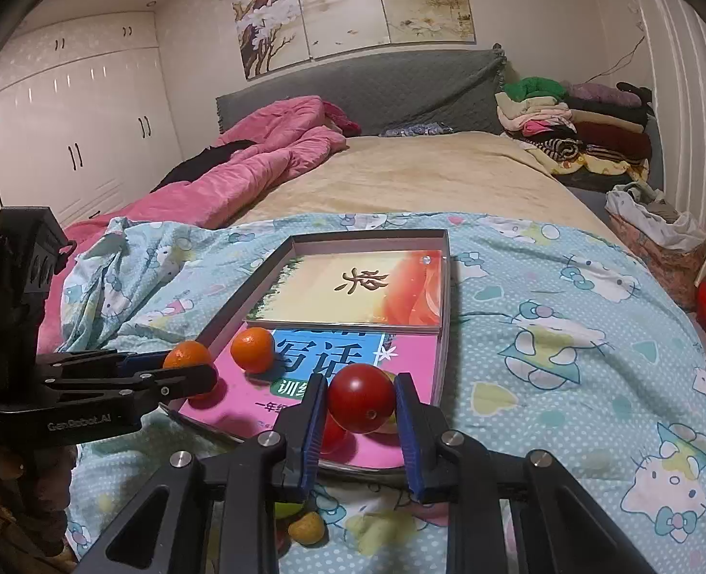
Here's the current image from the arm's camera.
1. The spot at x=491, y=238: less than 50 centimetres from camera?
Yes.
2. Need the farther of the spot at x=397, y=76 and the spot at x=379, y=527 from the camera.
The spot at x=397, y=76.
3. i need the depth for the spot at x=509, y=368
Answer in cm. Round it.
20 centimetres.
4. What is the depth value of the spot at x=147, y=313 (cm)? Round it.
36 centimetres.
